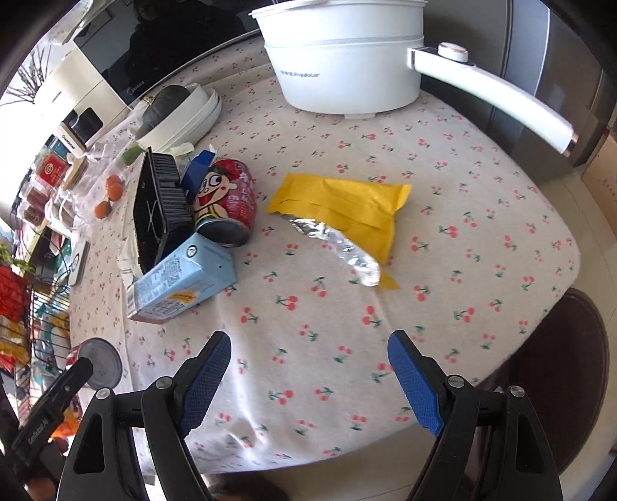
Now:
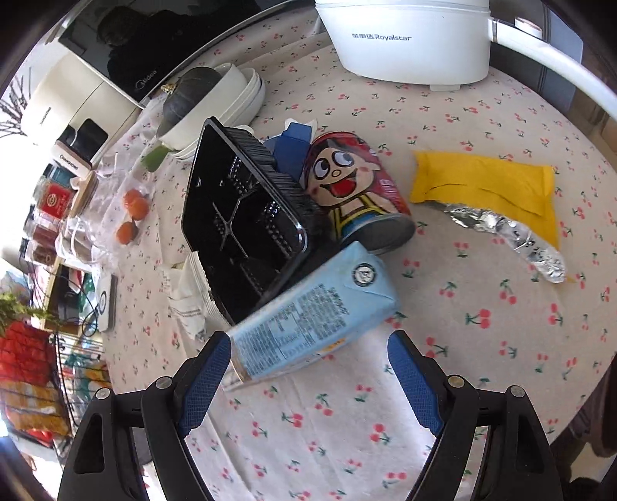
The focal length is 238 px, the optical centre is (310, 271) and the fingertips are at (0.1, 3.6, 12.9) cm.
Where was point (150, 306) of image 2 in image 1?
[108, 268]
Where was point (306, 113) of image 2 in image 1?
[238, 136]
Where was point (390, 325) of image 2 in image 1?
[225, 293]
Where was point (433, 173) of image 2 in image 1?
[286, 191]
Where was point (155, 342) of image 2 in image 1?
[105, 294]
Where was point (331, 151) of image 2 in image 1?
[211, 175]
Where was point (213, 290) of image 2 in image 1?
[140, 257]
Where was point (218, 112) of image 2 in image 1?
[178, 127]
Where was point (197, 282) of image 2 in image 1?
[132, 251]
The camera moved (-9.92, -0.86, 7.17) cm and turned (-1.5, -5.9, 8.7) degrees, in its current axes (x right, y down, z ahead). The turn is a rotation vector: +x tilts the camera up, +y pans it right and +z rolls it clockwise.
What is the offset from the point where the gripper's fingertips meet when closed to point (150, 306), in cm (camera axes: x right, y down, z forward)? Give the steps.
In image 1: (108, 268)
Lens distortion: too large to triangulate
Depth ≈ 24.6 cm
Right of the camera ≈ -19.9 cm
Down from the camera ≈ 4.4 cm
From the fingertips = (right, down, depth) - fingertips = (-19.9, 4.4, 24.6) - (0.1, 3.6, 12.9) = (-20.0, 0.8, 11.7) cm
Is that point where the fingertips would close? no
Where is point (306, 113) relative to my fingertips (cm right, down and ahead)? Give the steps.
In image 1: (238, 136)
Lens distortion: too large to triangulate
Depth ≈ 23.3 cm
Right of the camera ≈ -0.5 cm
Down from the camera ≈ -18.3 cm
From the fingertips = (right, down, depth) - fingertips = (-0.5, -18.3, 23.3) - (0.1, 3.6, 12.9) = (-0.6, -21.9, 10.4) cm
Is that point where the fingertips would close? no
